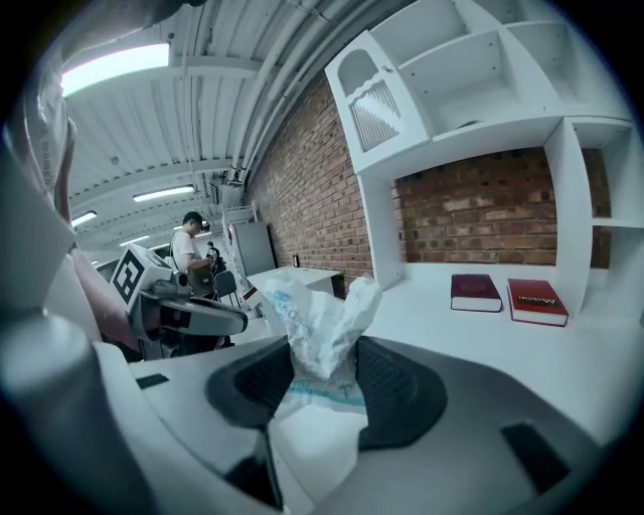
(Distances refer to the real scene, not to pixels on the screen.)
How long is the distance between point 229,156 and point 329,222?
258.8cm

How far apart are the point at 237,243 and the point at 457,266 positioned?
243.3 cm

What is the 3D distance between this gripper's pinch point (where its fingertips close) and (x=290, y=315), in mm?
27

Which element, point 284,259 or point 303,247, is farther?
point 284,259

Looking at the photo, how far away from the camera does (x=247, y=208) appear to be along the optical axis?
273.4cm

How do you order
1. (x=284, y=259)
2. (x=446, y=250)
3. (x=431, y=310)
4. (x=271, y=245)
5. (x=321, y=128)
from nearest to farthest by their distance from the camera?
(x=431, y=310) < (x=446, y=250) < (x=321, y=128) < (x=284, y=259) < (x=271, y=245)

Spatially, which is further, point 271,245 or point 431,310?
point 271,245

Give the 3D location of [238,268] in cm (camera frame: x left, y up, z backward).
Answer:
(128.7, -12.9, -211.9)

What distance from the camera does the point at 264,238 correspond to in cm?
233.9

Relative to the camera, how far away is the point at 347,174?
3.191 ft

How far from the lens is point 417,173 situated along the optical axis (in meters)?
0.63

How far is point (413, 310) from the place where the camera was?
1.475 feet

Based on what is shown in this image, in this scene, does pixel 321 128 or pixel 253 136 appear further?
pixel 253 136

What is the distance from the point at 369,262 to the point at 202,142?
9.491 ft

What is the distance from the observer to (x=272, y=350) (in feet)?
0.24

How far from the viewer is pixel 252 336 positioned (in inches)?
70.33

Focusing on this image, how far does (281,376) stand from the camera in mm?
77

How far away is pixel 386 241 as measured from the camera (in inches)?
25.97

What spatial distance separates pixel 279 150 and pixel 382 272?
192.9 centimetres

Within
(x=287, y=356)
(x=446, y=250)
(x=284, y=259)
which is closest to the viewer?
(x=287, y=356)

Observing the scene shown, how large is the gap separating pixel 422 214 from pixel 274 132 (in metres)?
2.09

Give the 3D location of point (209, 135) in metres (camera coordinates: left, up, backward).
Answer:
(1.679, 1.824, -1.538)

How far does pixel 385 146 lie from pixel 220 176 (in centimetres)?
358.9

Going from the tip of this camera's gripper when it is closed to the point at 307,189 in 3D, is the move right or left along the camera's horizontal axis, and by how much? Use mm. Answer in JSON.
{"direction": "left", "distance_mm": 155}

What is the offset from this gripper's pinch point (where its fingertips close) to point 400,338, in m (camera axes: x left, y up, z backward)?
(-0.203, -0.149, -0.234)

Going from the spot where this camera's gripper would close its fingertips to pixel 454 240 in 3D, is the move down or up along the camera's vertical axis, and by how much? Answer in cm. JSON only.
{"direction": "up", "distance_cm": 13.9}

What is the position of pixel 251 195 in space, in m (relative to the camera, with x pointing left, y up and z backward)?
(1.595, 1.392, -2.987)
